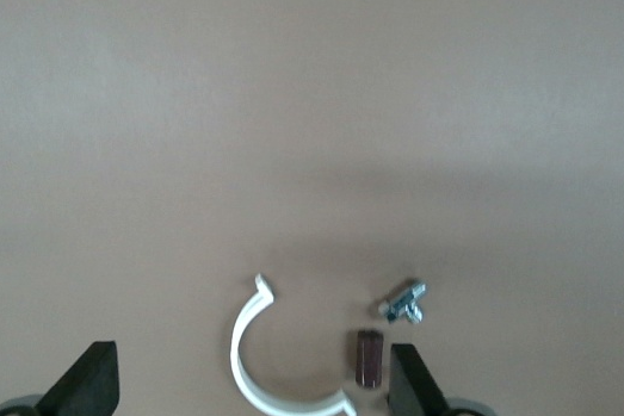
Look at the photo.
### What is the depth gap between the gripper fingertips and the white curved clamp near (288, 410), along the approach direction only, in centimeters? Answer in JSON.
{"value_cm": 35.3}

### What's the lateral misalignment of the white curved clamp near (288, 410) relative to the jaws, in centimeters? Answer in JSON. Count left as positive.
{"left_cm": -1.6}

